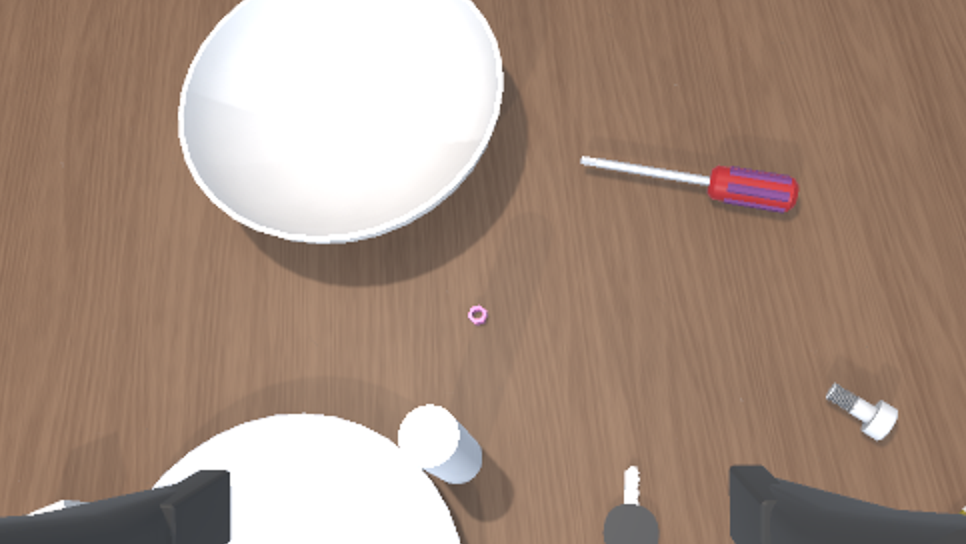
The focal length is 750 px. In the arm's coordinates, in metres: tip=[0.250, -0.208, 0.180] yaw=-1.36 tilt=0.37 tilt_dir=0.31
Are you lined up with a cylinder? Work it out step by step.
Cylinder: pixel (441, 445)
Where the gripper would land: (542, 535)
Gap right in the picture ≈ -0.039 m
Gap up in the picture ≈ 0.036 m
Picture right, in the arm's axes = (cos(yaw), sin(yaw)) = (cos(-1.36), sin(-1.36)) = (0.209, -0.978)
Picture up, in the arm's axes = (-sin(yaw), cos(yaw)) = (0.978, 0.209)
Move = gap right × picture right + gap up × picture up = -0.039 × (0.209, -0.978) + 0.036 × (0.978, 0.209) = (0.027, 0.046) m
New position = tip + move = (0.250, -0.208) + (0.027, 0.046) = (0.277, -0.162) m
Distance to move = √(0.027² + 0.046²) = 0.053 m
Lined up (within 0.02 m)? 0.053 ≥ 0.02, so no
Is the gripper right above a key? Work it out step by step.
Key: pixel (631, 519)
Where the gripper would land: (542, 535)
Gap right in the picture ≈ 0.046 m
Gap up in the picture ≈ 0.008 m
Picture right, in the arm's axes = (cos(yaw), sin(yaw)) = (cos(-1.36), sin(-1.36)) = (0.209, -0.978)
Picture up, in the arm's axes = (-sin(yaw), cos(yaw)) = (0.978, 0.209)
Move = gap right × picture right + gap up × picture up = 0.046 × (0.209, -0.978) + 0.008 × (0.978, 0.209) = (0.017, -0.043) m
New position = tip + move = (0.250, -0.208) + (0.017, -0.043) = (0.267, -0.251) m
Distance to move = √(0.017² + (-0.043)²) = 0.046 m
Lined up (within 0.02 m)? 0.046 ≥ 0.02, so no
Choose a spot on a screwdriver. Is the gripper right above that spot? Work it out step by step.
Screwdriver: pixel (725, 185)
Where the gripper would land: (542, 535)
Gap right in the picture ≈ 0.108 m
Gap up in the picture ≈ 0.190 m
Picture right, in the arm's axes = (cos(yaw), sin(yaw)) = (cos(-1.36), sin(-1.36)) = (0.209, -0.978)
Picture up, in the arm's axes = (-sin(yaw), cos(yaw)) = (0.978, 0.209)
Move = gap right × picture right + gap up × picture up = 0.108 × (0.209, -0.978) + 0.190 × (0.978, 0.209) = (0.208, -0.066) m
New position = tip + move = (0.250, -0.208) + (0.208, -0.066) = (0.458, -0.274) m
Distance to move = √(0.208² + (-0.066)²) = 0.218 m
Lined up (within 0.02 m)? 0.218 ≥ 0.02, so no
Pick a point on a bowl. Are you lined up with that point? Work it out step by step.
Bowl: pixel (341, 101)
Where the gripper would land: (542, 535)
Gap right in the picture ≈ -0.129 m
Gap up in the picture ≈ 0.268 m
Picture right, in the arm's axes = (cos(yaw), sin(yaw)) = (cos(-1.36), sin(-1.36)) = (0.209, -0.978)
Picture up, in the arm's axes = (-sin(yaw), cos(yaw)) = (0.978, 0.209)
Move = gap right × picture right + gap up × picture up = -0.129 × (0.209, -0.978) + 0.268 × (0.978, 0.209) = (0.235, 0.182) m
New position = tip + move = (0.250, -0.208) + (0.235, 0.182) = (0.485, -0.026) m
Distance to move = √(0.235² + 0.182²) = 0.297 m
Lined up (within 0.02 m)? 0.297 ≥ 0.02, so no
